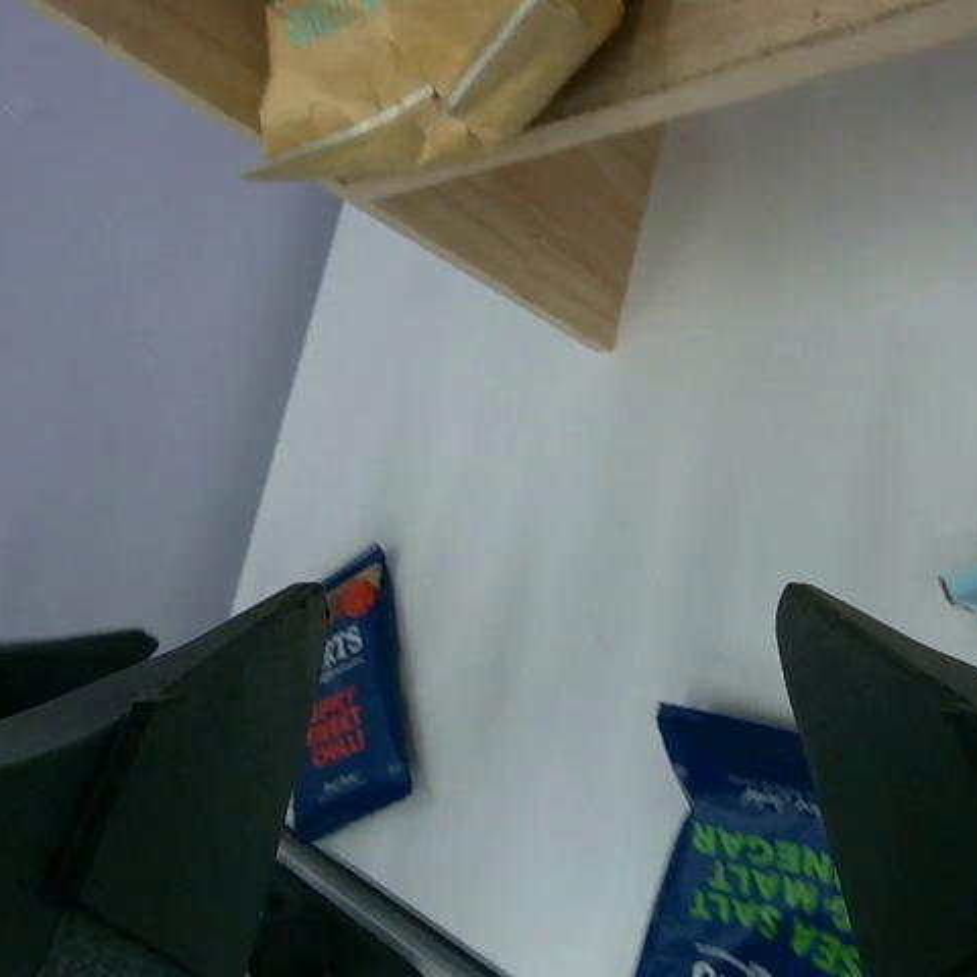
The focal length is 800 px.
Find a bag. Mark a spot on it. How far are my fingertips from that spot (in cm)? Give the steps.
Where the fingertips would meet: pixel (548, 601), depth ≈ 14.9 cm
Bag: pixel (353, 774), depth ≈ 56.3 cm
Ahead = object depth − fingertip depth = 56.3 − 14.9 = 41.4 cm
Right of the fingertips ≈ -14.3 cm
Down from the fingertips ≈ 17.7 cm
Straight-line distance = √(ahead² + right² + down²) = √(41.4² + (-14.3)² + 17.7²) = 47.2 cm
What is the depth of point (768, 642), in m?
0.412
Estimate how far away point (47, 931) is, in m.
0.069
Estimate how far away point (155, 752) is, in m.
0.085
